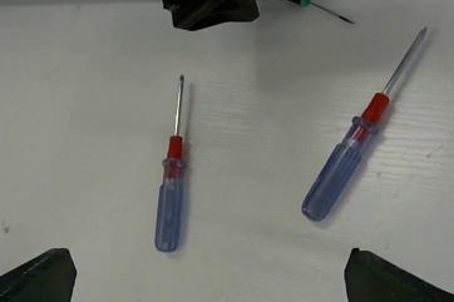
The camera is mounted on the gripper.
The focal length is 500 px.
the screwdriver at column 340, row 167 lateral offset from jaws ... Right 0.094 metres.
the screwdriver at column 340, row 167 distance along gripper axis ... 0.163 metres.
